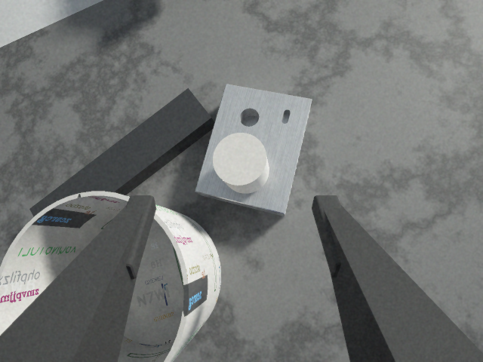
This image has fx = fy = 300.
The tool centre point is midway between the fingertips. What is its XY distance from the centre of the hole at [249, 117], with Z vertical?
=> approx. 6.8 cm
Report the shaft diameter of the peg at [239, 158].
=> approx. 3.1 cm
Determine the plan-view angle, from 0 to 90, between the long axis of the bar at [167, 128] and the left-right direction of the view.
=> approx. 37°
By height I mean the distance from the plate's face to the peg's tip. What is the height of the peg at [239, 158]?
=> approx. 3.0 cm
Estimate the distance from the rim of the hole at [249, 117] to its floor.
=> approx. 1.3 cm
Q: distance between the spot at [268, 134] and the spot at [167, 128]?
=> approx. 7.4 cm
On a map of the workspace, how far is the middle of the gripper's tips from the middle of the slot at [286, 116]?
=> approx. 7.1 cm
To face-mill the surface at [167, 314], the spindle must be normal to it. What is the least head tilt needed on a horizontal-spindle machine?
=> approx. 90°
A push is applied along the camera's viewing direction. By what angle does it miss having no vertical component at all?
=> approx. 76°
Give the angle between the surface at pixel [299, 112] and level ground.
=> approx. 0°
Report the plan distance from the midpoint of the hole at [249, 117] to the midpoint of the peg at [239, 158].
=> approx. 3.8 cm
